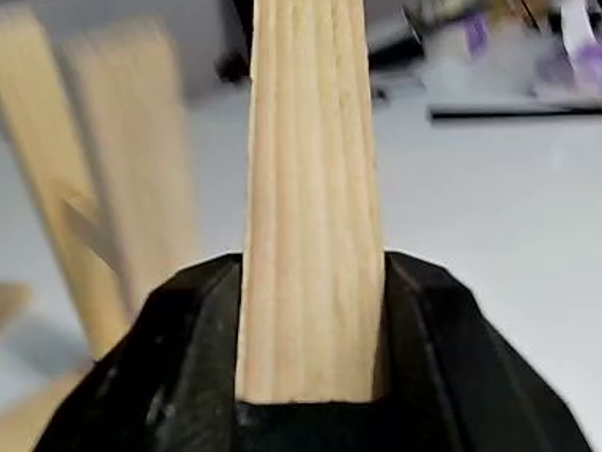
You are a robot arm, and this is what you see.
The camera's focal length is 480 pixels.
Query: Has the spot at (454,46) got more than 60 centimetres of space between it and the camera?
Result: Yes.
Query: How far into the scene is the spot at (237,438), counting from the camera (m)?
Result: Approximately 0.084 metres.
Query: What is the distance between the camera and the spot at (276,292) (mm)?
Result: Approximately 93 millimetres.
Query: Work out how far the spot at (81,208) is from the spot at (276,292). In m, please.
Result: Approximately 0.230 metres.
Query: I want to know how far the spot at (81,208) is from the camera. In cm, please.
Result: Approximately 28.7 centimetres.
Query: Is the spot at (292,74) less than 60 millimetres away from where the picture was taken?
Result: No.
